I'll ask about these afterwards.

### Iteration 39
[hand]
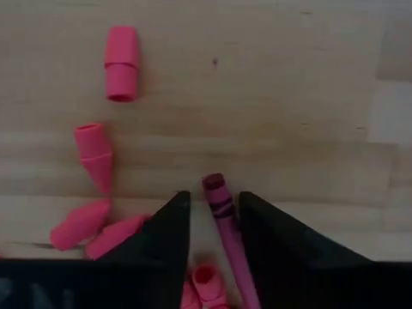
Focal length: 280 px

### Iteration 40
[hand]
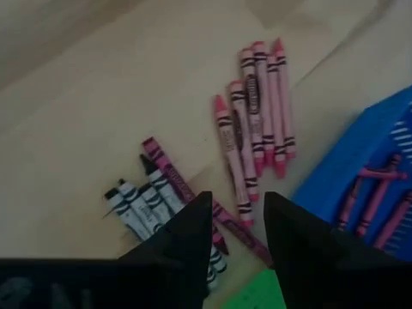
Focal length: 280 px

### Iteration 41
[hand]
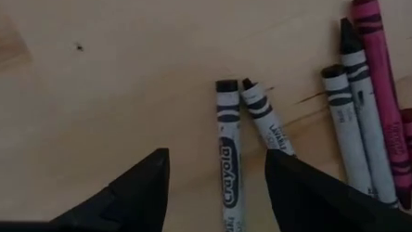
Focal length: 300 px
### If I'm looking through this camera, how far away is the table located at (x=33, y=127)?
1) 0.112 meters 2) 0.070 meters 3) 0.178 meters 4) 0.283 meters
1) 0.112 meters

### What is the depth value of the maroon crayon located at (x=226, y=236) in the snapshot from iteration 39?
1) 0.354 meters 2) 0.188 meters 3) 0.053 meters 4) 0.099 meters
4) 0.099 meters

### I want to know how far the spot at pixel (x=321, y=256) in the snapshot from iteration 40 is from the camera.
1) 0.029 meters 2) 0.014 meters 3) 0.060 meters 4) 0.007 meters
3) 0.060 meters

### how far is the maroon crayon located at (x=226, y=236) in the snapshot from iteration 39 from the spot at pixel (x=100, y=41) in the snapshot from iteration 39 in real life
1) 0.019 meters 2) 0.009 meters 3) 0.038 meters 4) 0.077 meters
4) 0.077 meters

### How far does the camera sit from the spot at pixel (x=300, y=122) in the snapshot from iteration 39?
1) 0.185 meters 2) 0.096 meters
2) 0.096 meters

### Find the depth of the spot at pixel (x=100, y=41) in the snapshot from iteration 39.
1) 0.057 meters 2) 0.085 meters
2) 0.085 meters

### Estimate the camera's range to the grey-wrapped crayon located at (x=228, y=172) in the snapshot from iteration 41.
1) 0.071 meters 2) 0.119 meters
2) 0.119 meters

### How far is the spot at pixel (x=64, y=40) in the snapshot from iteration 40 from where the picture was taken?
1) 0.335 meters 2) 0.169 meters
2) 0.169 meters

